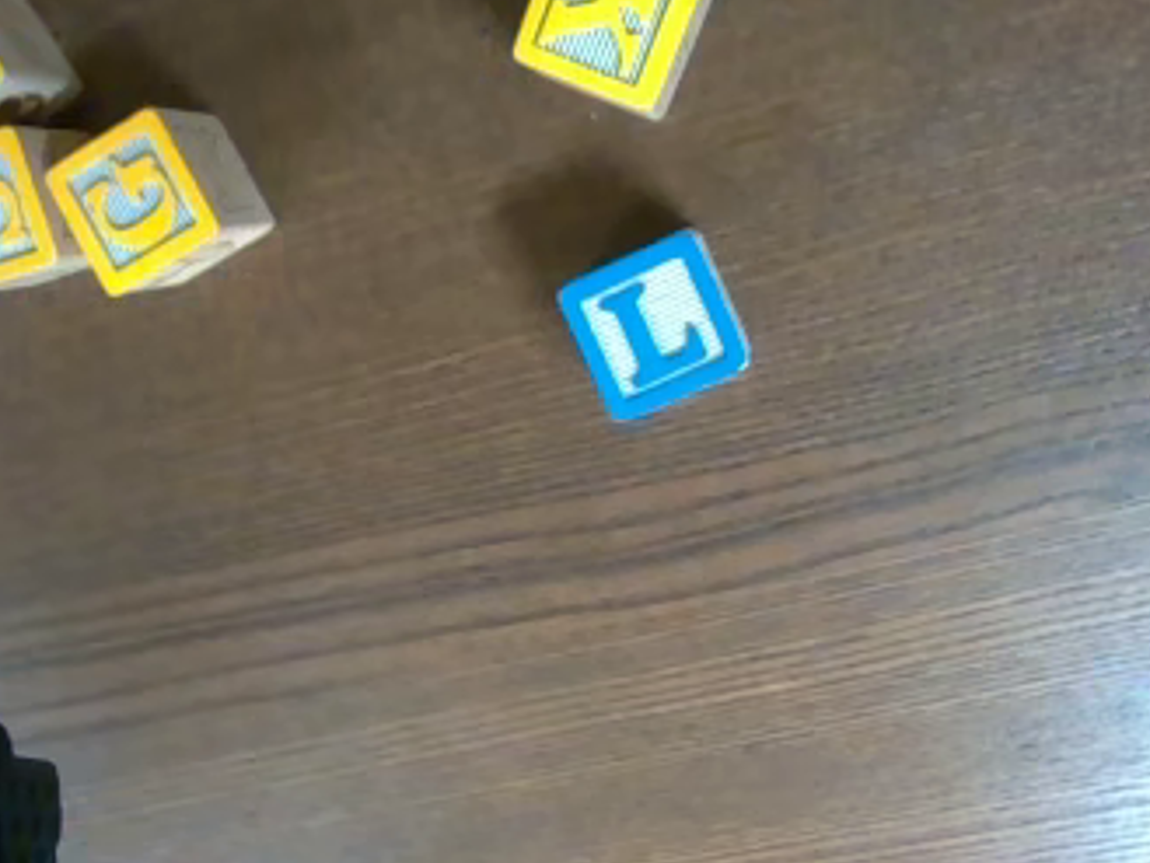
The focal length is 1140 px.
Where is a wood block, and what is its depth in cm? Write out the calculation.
Pixel: (159, 200)
Edge pixels: (82, 243), (236, 154)
Size in the image = sqrt((236 - 82)^2 + (243 - 154)^2) = 178 px
True size: about 3.9 cm
Depth = focal length * true size / size in the image = 1140 * 3.9 / 178 = 25.0 cm
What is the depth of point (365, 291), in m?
0.268
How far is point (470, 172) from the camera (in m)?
0.260
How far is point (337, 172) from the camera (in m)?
0.265
